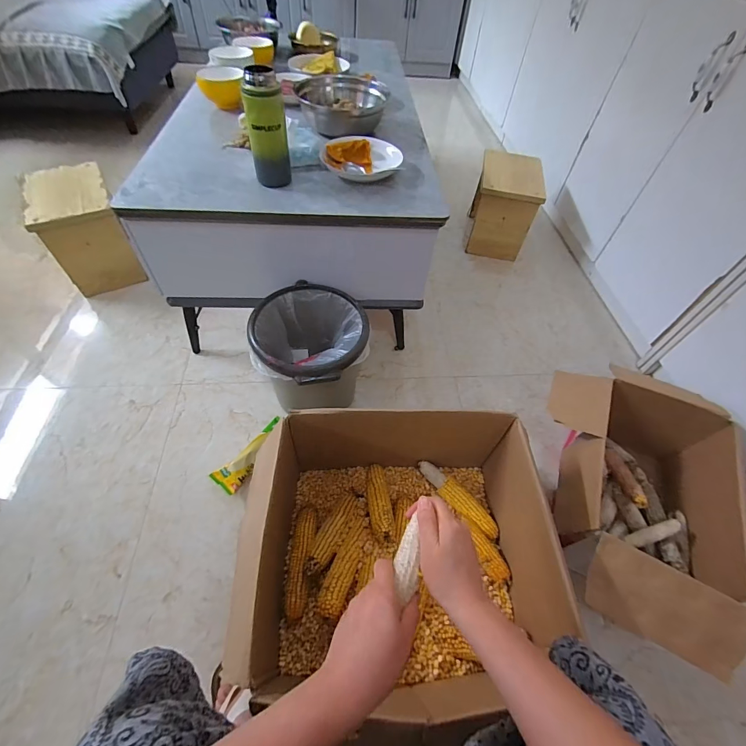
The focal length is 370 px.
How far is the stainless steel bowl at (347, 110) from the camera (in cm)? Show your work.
Edge pixels: (295, 94), (389, 94)
Physical size ≈ 25.2 cm
Size in the image = 389 - 295 = 94 px
Distance from the camera = focal length * physical size / size in the image = 370 * 25.2 / 94 = 99.2 cm
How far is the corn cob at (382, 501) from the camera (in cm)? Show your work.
Edge pixels: (372, 465), (385, 537)
Physical size ≈ 16.1 cm
Size in the image = sqrt((385 - 372)^2 + (537 - 465)^2) = 73 px
Distance from the camera = focal length * physical size / size in the image = 370 * 16.1 / 73 = 81.6 cm
